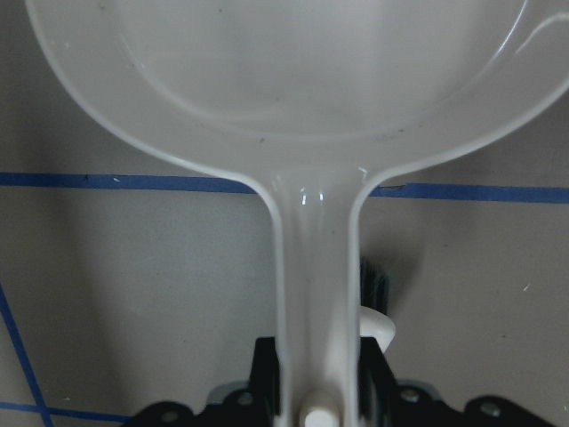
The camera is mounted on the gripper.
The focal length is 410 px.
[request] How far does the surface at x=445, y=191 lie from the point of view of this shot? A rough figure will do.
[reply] 25 cm
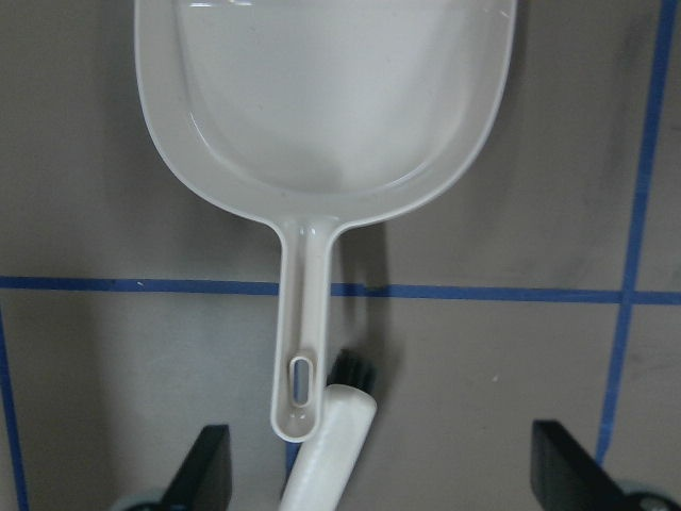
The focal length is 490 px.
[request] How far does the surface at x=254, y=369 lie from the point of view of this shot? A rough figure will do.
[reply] 39 cm
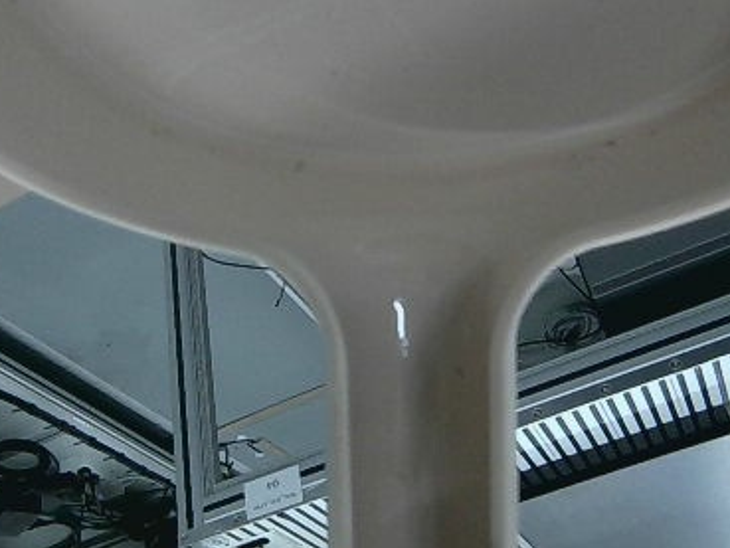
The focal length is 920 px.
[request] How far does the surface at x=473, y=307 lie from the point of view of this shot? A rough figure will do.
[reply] 15 cm
